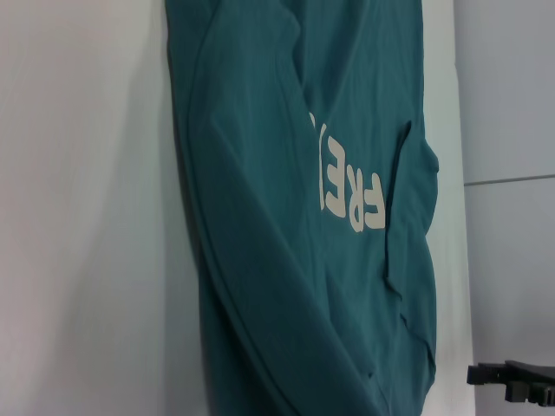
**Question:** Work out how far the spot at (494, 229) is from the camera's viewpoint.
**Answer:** Approximately 90 centimeters.

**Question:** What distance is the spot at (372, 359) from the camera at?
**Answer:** The spot at (372, 359) sits about 35 centimeters away.

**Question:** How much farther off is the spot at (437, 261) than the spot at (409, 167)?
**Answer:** About 13 centimeters.

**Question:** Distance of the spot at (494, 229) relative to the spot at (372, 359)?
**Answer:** 63 centimeters or so.

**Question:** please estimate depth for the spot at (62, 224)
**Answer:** Approximately 17 centimeters.

